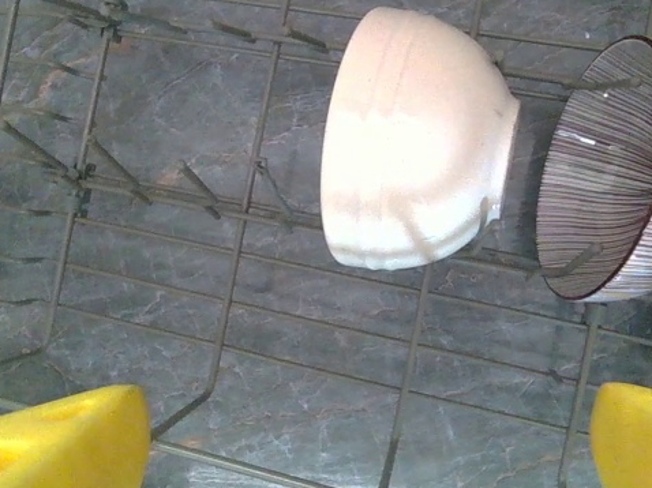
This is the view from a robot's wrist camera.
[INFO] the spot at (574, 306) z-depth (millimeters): 299
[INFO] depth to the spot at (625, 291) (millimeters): 190
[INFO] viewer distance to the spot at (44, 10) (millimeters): 376
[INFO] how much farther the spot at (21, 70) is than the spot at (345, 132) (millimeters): 197
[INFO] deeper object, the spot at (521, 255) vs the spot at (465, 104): spot at (521, 255)
